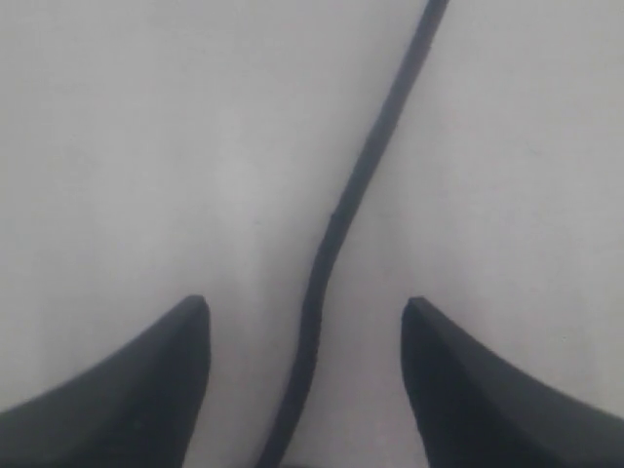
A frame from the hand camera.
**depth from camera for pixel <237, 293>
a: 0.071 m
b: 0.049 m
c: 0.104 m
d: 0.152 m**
d

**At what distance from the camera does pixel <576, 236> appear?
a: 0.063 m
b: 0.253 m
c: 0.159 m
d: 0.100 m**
c

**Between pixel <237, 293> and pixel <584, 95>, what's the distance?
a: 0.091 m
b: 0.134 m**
b

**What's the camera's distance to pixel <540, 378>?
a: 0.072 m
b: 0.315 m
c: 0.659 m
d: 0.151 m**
d

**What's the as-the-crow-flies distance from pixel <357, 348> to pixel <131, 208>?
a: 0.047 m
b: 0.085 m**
b

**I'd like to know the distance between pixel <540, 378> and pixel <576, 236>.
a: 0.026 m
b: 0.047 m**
b

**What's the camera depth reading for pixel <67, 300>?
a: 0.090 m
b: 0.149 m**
b

